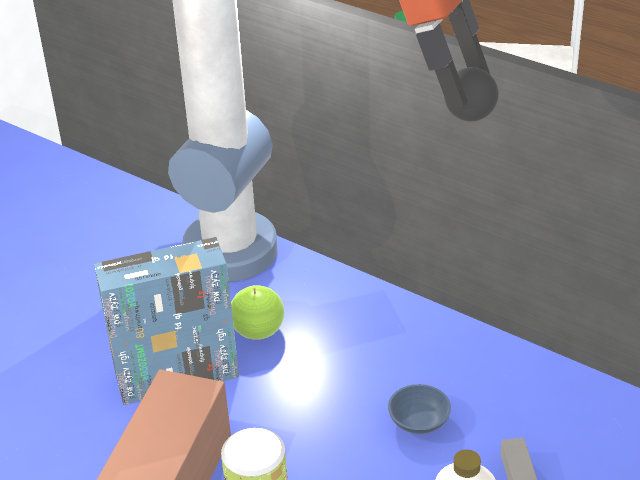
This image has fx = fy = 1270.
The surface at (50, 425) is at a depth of 1.7 metres.
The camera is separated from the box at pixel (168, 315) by 1.6 metres.
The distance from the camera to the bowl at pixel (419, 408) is 1.6 metres.
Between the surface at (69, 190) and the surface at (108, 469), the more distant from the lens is the surface at (69, 190).
